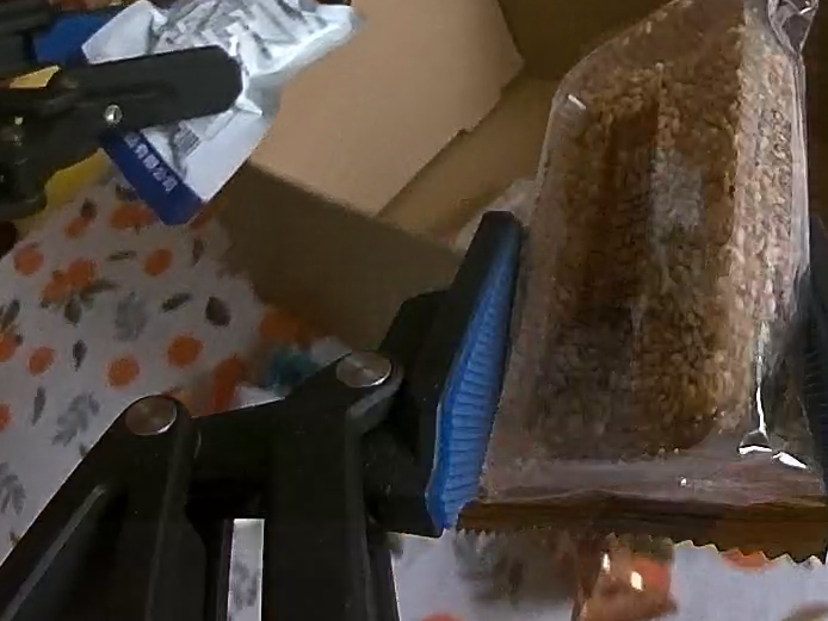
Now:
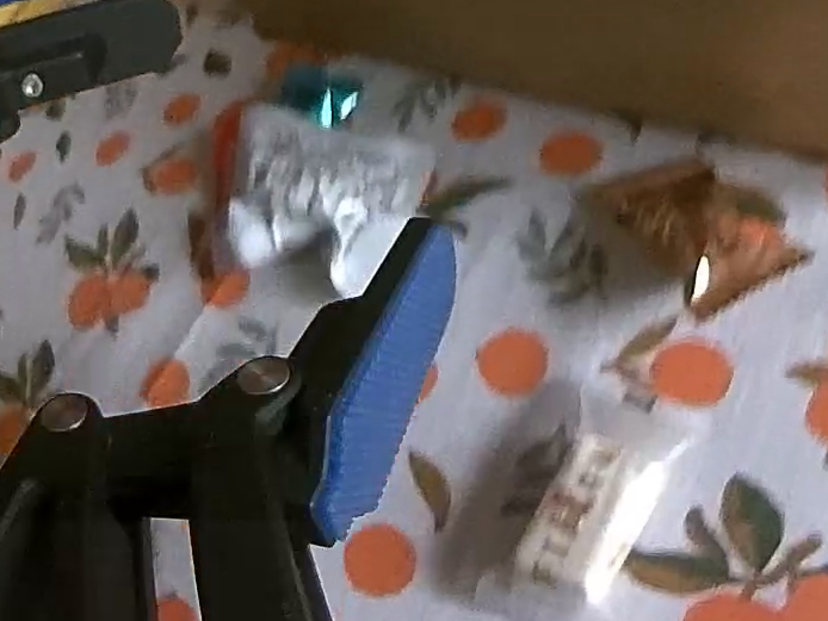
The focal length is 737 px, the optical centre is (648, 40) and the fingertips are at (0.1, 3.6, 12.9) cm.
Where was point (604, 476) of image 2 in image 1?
out of view
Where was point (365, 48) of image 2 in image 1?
[345, 334]
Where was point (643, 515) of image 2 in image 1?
out of view
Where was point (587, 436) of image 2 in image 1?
out of view
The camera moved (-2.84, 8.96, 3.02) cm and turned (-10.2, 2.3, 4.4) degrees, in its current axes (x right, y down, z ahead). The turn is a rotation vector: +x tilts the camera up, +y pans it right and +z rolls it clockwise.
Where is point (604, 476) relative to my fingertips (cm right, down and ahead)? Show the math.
In image 1: out of view, so can't triangulate
Estimated depth ≈ 14.9 cm
Right of the camera ≈ -1.0 cm
Down from the camera ≈ 10.1 cm
Offset = (right, down, depth) - fingertips = (-1.0, 10.1, 14.9) - (0.1, 3.6, 12.9) = (-1.1, 6.5, 2.0) cm
Between the fingers? no
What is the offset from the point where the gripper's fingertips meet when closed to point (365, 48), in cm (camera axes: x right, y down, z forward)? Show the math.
In image 1: (345, 334)
Lens distortion: too large to triangulate
Estimated depth ≈ 28.0 cm
Right of the camera ≈ -11.3 cm
Down from the camera ≈ 0.3 cm
Offset = (right, down, depth) - fingertips = (-11.3, 0.3, 28.0) - (0.1, 3.6, 12.9) = (-11.4, -3.3, 15.1) cm
Between the fingers? no
